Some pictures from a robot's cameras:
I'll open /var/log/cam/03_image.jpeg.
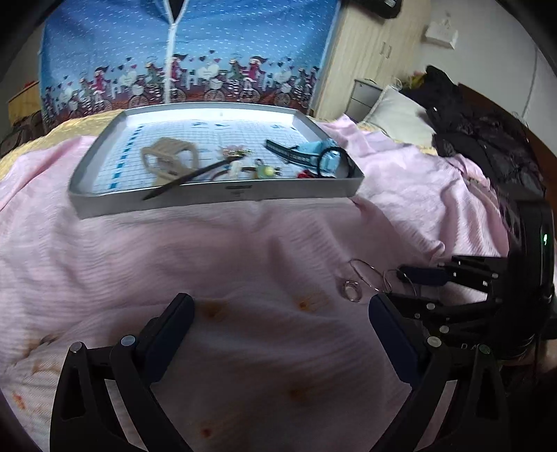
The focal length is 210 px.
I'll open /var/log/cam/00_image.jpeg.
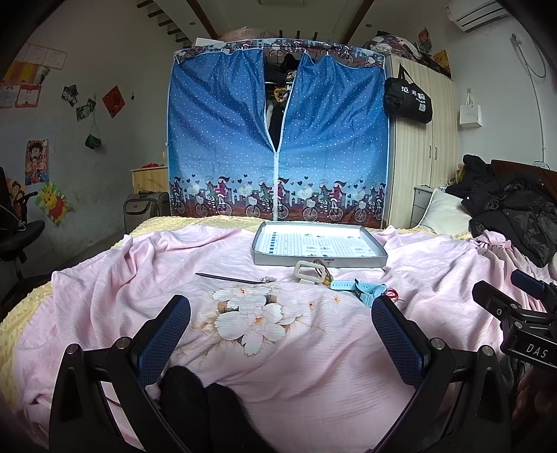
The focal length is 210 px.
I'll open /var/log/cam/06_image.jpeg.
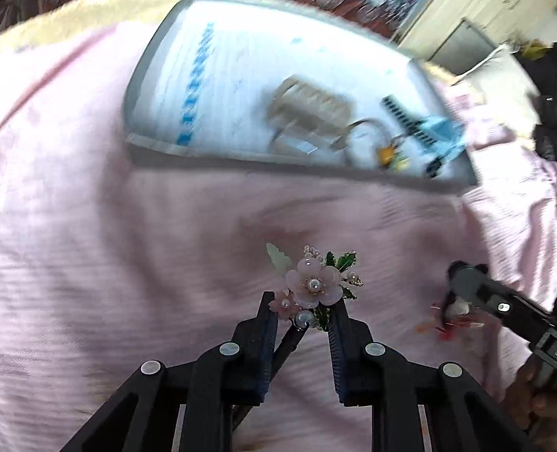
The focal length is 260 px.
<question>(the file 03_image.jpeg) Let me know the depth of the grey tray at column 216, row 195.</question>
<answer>7.7 inches</answer>
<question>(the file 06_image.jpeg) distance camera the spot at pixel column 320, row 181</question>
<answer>7.6 inches</answer>
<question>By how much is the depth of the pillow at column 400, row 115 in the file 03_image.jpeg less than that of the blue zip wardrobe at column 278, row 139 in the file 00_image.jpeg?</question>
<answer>22.1 inches</answer>
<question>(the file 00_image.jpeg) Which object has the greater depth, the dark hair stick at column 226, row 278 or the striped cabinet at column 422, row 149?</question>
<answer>the striped cabinet</answer>
